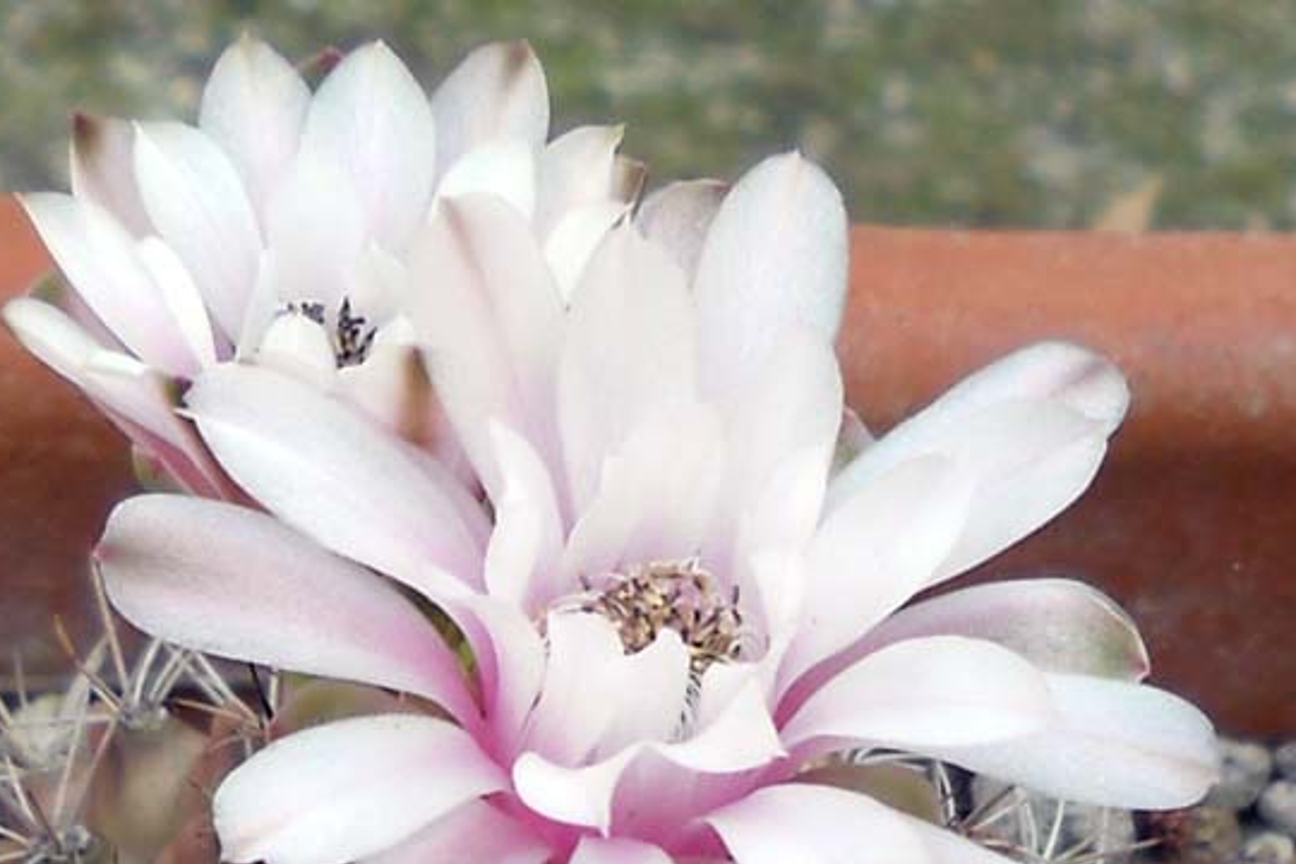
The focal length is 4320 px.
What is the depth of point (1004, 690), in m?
0.192
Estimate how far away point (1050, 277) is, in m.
0.315
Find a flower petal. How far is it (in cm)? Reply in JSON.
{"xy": [270, 598], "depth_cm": 19.9}
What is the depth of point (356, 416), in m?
0.200
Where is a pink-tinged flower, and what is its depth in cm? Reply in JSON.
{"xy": [658, 637], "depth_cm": 19.5}
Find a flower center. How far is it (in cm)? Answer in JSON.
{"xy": [673, 610], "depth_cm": 20.2}
